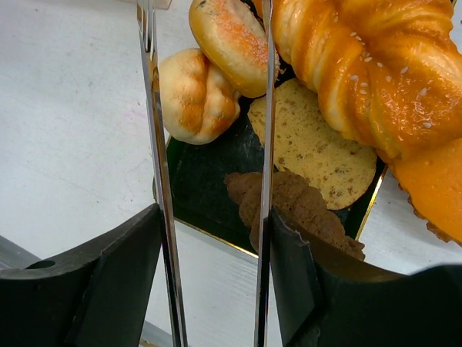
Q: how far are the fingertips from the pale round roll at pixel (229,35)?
12.7cm
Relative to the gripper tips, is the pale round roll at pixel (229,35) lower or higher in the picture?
higher
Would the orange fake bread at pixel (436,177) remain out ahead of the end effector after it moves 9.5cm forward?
no
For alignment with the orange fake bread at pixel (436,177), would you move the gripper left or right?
right
